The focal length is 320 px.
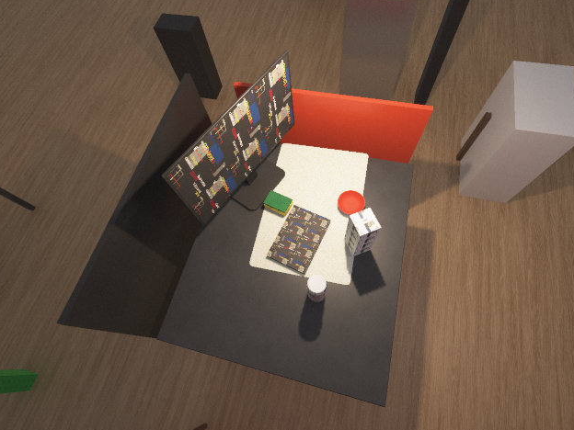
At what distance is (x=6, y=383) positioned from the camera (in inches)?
68.52

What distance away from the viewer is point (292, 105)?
1.205 meters

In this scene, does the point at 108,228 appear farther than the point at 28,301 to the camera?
No

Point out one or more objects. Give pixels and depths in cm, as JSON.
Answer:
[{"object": "monitor", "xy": [237, 149], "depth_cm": 106.1}, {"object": "book", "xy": [299, 239], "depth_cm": 117.2}, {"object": "sponge", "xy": [278, 202], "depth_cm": 121.7}, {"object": "box", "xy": [361, 231], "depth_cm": 95.9}]

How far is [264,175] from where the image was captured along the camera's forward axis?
1.303 metres

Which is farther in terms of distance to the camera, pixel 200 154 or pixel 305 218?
pixel 305 218

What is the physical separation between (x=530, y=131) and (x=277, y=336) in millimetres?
1542

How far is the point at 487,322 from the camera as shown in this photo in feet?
6.074

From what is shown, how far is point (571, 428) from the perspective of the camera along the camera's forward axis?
63.67 inches

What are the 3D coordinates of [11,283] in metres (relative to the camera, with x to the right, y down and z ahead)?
(-1.906, 0.473, 2.194)

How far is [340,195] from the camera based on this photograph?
48.08 inches

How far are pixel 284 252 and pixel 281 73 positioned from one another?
606 mm

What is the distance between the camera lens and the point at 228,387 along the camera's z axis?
5.966 feet

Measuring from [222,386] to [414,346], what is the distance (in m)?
1.121

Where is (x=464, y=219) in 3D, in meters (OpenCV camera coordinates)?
(1.173, 0.027, 2.120)

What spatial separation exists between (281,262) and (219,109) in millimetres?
1960

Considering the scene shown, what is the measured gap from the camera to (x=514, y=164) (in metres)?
1.794

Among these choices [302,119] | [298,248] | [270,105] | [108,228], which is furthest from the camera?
[302,119]
